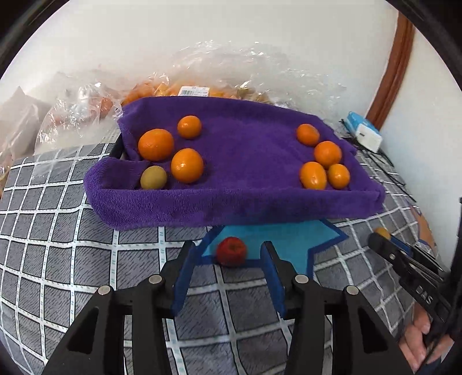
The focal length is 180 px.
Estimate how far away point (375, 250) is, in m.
0.135
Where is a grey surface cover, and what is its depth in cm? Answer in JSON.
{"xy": [204, 335], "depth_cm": 9.3}
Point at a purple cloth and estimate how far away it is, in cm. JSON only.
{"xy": [249, 147], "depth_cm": 22.8}
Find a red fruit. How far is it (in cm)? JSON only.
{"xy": [231, 250], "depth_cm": 12.4}
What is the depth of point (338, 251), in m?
0.155
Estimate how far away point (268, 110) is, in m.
0.277
